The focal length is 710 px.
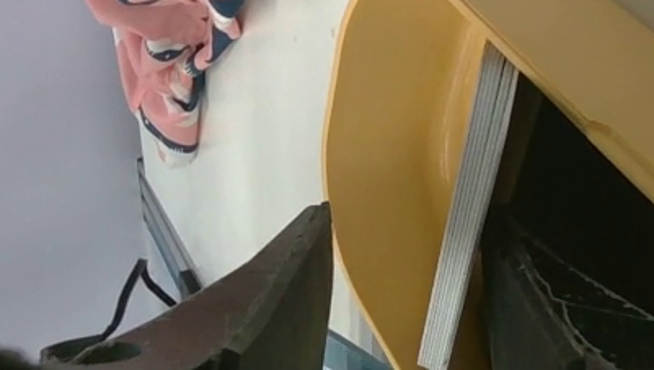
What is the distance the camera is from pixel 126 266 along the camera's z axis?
0.881m

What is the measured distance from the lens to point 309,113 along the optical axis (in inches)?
12.91

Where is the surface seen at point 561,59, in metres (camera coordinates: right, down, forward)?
(0.040, -0.021, 0.115)

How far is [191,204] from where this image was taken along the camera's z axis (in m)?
0.605

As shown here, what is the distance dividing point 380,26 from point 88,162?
26.88 inches

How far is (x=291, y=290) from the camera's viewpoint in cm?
10.0

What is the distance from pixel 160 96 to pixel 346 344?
284 mm

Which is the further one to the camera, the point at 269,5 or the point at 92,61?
the point at 92,61

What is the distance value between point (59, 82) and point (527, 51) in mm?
709

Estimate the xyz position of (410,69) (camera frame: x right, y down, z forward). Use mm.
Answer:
(23, -32, 191)

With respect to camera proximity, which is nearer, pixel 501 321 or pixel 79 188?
pixel 501 321

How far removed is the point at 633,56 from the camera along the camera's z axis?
122 mm

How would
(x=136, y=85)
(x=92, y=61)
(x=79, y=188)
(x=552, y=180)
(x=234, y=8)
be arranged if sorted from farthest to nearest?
(x=79, y=188)
(x=92, y=61)
(x=136, y=85)
(x=234, y=8)
(x=552, y=180)

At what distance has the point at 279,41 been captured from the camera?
34.5 centimetres

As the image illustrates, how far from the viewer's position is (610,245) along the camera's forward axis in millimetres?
138

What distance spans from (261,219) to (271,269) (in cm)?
32.4

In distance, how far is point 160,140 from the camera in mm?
539

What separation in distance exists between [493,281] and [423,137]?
3.45 inches

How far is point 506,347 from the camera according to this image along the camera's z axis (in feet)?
0.353

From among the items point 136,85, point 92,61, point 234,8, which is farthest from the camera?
point 92,61

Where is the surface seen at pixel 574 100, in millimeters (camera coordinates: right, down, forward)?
(39, -13, 106)

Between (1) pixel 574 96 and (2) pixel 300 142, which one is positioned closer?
(1) pixel 574 96

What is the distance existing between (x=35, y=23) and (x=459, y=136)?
625 mm
